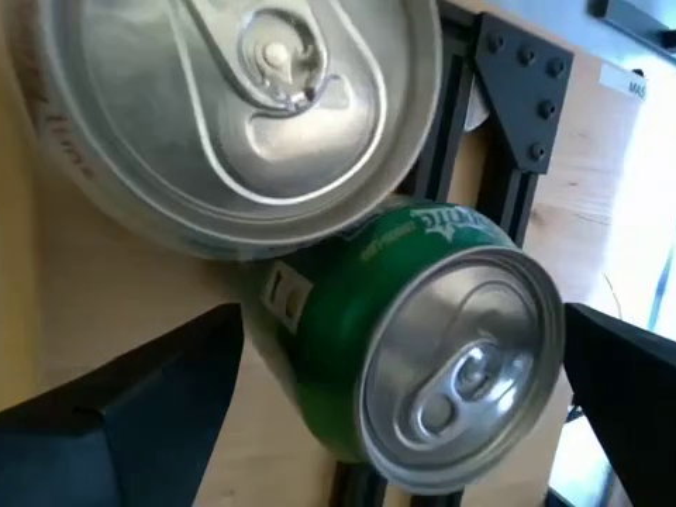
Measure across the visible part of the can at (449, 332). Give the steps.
Actual span ≈ 6.2 cm
Edge pixels: (300, 406), (553, 282)
Span in the image = sqrt((553 - 300)^2 + (406 - 282)^2) = 282 px
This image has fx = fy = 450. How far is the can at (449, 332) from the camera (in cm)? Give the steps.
Distance from the camera = focal length * actual span / span in the image = 450 * 6.2 / 282 = 9.9 cm
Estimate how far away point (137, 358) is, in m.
0.075
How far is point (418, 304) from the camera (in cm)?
9.0
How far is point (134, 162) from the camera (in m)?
0.063
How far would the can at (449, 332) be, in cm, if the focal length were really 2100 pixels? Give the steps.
Distance from the camera = focal length * actual span / span in the image = 2100 * 6.2 / 282 = 46.2 cm
